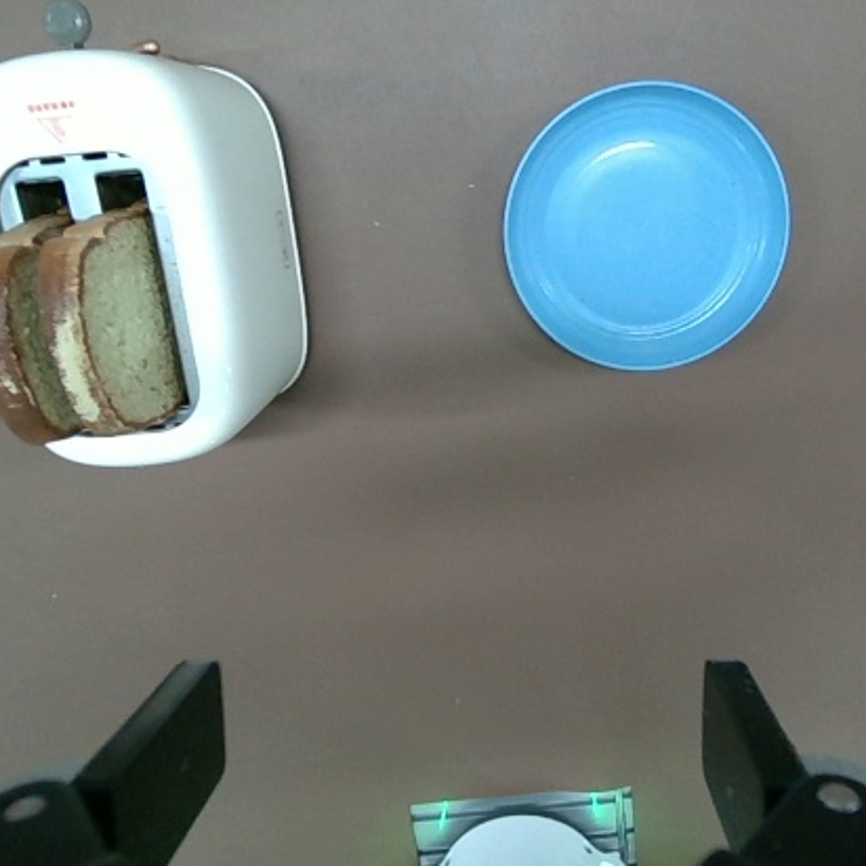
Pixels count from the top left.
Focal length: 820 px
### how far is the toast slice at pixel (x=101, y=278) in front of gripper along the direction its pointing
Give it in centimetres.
about 23.1 cm

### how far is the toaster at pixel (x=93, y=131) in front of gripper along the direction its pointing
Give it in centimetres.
about 26.1 cm

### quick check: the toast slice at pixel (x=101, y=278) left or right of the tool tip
left

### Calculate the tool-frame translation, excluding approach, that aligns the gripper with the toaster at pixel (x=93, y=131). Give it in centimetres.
left: 20.5 cm, up: 16.1 cm

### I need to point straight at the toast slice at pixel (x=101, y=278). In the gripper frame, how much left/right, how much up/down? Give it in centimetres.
left: 18.9 cm, up: 8.6 cm

